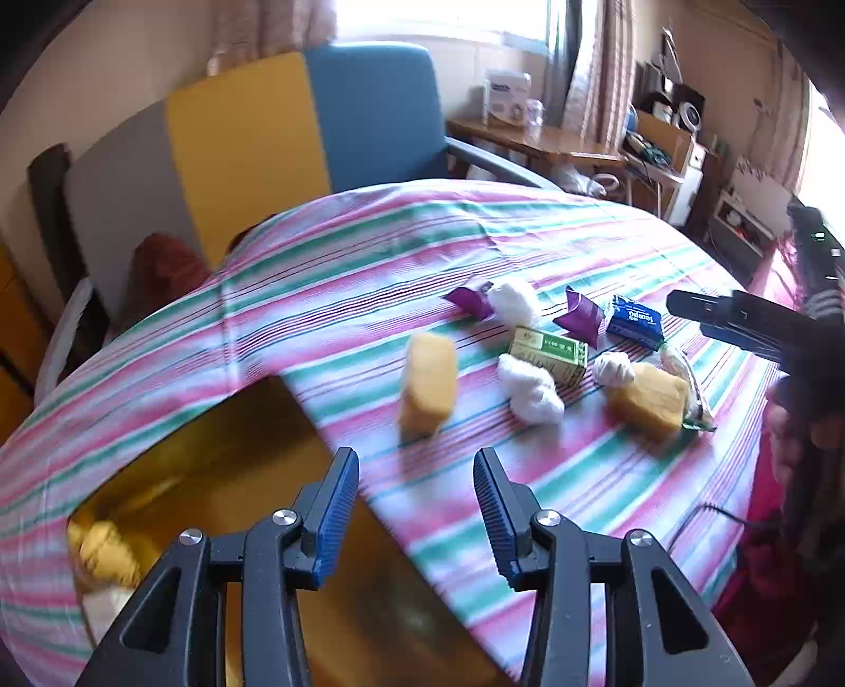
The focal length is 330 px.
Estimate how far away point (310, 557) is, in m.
0.068
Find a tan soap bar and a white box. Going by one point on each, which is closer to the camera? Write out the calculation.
Tan soap bar: pixel (429, 392), depth ≈ 20.7 cm
White box: pixel (497, 113), depth ≈ 86.5 cm
Depths: 20.7 < 86.5
Closer: tan soap bar
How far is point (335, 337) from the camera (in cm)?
30.9
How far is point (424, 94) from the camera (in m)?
0.677
